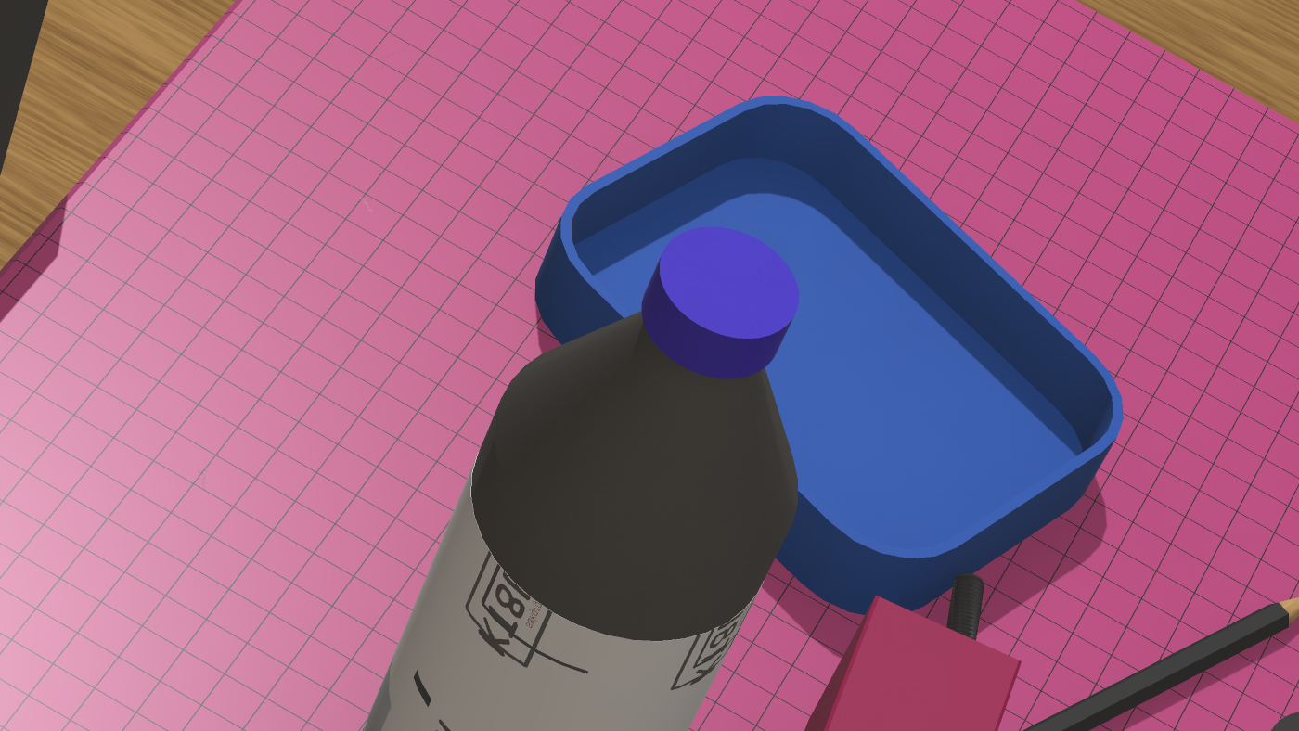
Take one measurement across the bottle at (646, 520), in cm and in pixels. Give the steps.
Actual size: about 6.7 cm
Edge pixels: (479, 451), (768, 571)
Size in pixels = sqrt((768 - 479)^2 + (571 - 451)^2) = 313 px
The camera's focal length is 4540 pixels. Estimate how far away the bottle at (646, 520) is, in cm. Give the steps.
Depth = focal length * actual size / size in pixels = 4540 * 6.7 / 313 = 97.2 cm
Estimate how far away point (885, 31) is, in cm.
128.6
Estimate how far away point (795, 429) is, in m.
1.173
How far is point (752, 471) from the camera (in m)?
0.951
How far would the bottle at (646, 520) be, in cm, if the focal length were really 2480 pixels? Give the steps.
Depth = focal length * actual size / size in pixels = 2480 * 6.7 / 313 = 53.1 cm
